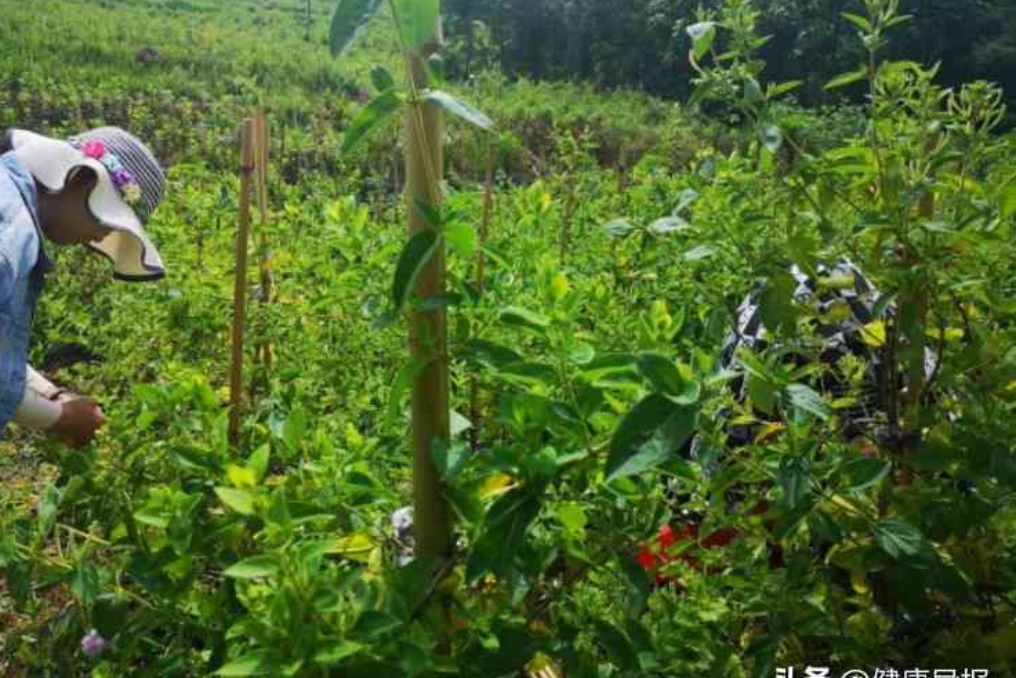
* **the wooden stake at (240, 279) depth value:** 2604 millimeters.
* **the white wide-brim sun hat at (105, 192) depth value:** 2364 millimeters.
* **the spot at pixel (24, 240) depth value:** 2164 millimeters.
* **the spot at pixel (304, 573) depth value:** 1369 millimeters.
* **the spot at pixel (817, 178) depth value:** 1632 millimeters.
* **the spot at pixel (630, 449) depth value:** 1324 millimeters.
